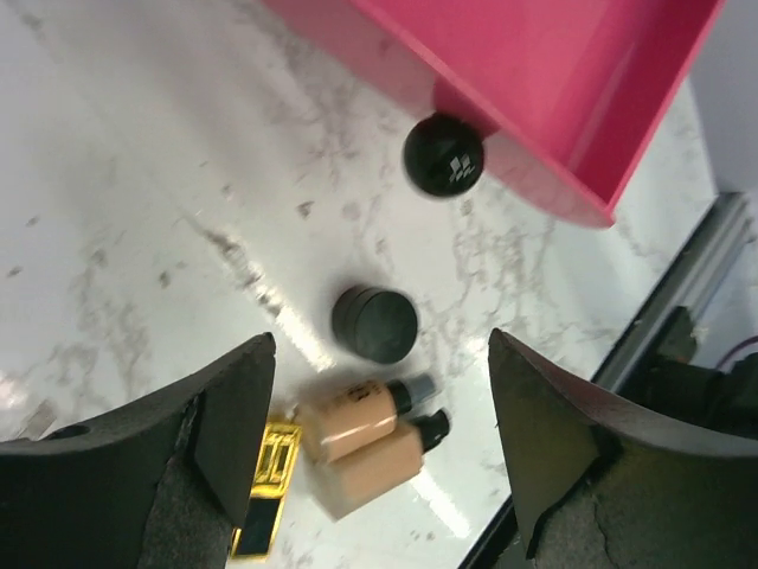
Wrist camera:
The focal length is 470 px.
Can you tell me the distance from the gripper's fingers to the black knob? No need to be exact.
Around 69 mm, I'd say.
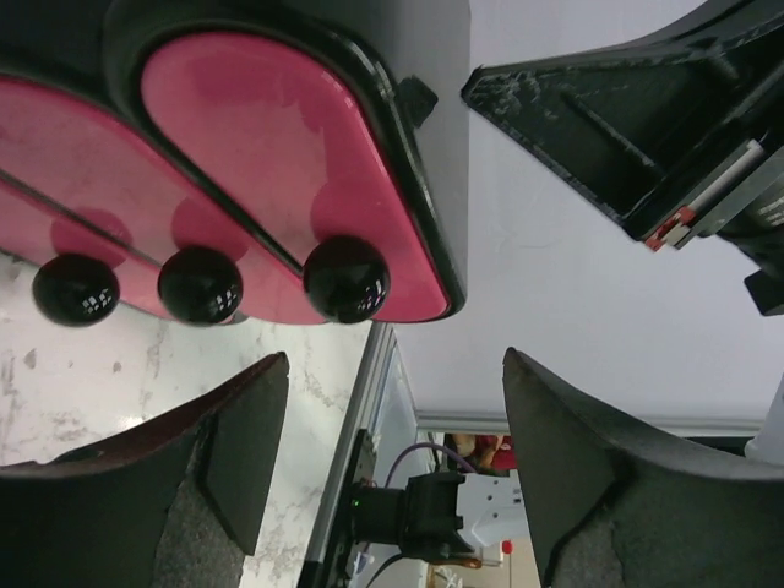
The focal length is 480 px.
Can you tell me the distance from the gripper's fingers to the drawer knobs? No need to be exact.
Around 32 mm, I'd say.
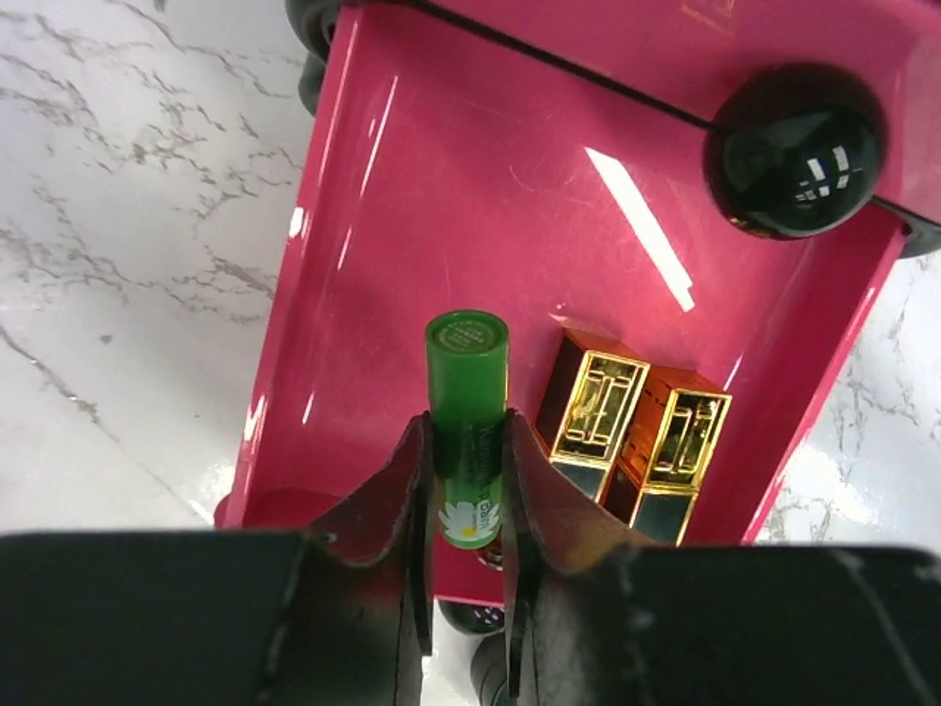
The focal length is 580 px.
Can you tell me the distance from the gripper's fingers to the green tube at (x=468, y=399)? No need to be exact.
Around 28 mm, I'd say.
